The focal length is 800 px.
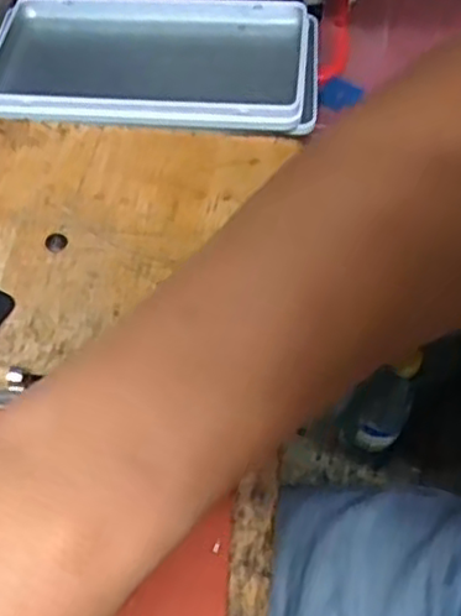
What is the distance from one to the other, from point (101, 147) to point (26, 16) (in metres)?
0.128

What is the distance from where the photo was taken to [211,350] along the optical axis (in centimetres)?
21.7

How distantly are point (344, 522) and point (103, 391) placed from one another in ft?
1.056

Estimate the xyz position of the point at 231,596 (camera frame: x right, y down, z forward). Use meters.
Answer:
(0.000, 0.105, 0.295)

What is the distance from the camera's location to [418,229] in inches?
9.40

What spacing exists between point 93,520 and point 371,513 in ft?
1.084

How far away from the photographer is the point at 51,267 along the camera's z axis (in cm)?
37.5

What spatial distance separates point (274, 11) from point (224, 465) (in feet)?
1.103

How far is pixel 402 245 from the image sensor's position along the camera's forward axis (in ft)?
0.783

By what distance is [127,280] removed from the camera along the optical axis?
0.372 metres

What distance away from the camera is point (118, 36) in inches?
19.11

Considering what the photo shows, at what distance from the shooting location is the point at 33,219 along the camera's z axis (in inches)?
15.29

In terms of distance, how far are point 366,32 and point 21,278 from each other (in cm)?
28.7

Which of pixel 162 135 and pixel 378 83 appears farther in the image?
pixel 378 83

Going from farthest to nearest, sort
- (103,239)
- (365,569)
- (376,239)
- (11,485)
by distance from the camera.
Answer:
(365,569) → (103,239) → (376,239) → (11,485)

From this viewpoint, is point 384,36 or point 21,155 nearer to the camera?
point 21,155

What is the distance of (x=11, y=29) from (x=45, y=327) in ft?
0.744

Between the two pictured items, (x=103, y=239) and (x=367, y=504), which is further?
(x=367, y=504)

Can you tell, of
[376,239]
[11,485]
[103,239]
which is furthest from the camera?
[103,239]

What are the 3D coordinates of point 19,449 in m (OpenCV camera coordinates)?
(-0.054, 0.036, 0.201)

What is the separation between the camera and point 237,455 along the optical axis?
0.695ft

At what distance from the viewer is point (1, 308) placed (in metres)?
0.361

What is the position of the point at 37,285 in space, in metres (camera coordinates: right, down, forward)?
(-0.090, -0.011, 0.369)
